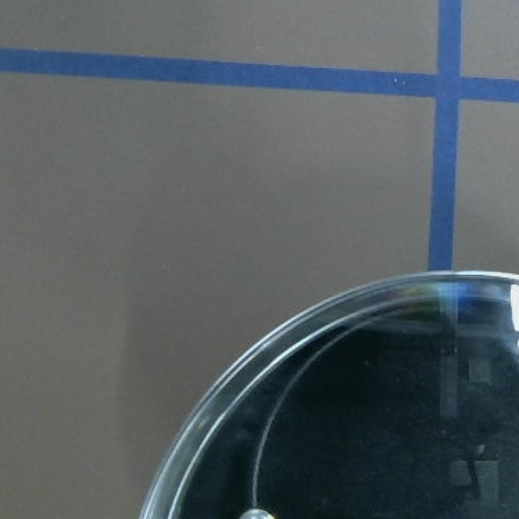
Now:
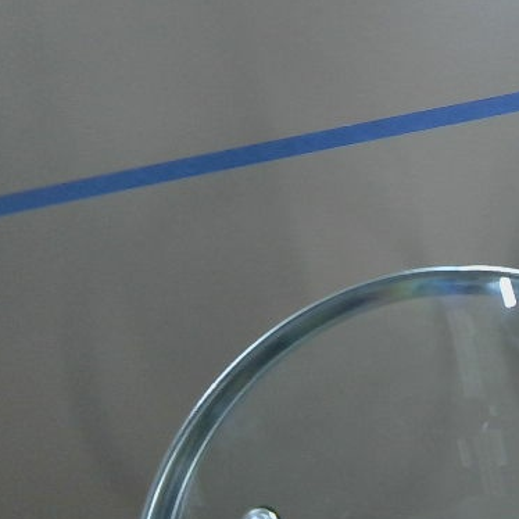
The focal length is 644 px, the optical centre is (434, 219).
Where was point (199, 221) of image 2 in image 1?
out of view
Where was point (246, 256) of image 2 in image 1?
out of view
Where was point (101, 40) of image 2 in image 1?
out of view
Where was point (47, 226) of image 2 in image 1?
out of view
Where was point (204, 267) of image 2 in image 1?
out of view
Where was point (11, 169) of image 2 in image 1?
out of view
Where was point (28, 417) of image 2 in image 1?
out of view
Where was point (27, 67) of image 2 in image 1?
out of view
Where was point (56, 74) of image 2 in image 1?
out of view
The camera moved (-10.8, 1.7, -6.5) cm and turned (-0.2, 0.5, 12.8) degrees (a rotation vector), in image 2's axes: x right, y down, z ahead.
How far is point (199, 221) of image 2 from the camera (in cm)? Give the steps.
Same point in image 1: out of view, so can't triangulate
Depth by eye: about 32.3 cm
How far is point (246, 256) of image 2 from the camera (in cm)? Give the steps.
Same point in image 1: out of view, so can't triangulate
Depth by eye: about 32.2 cm
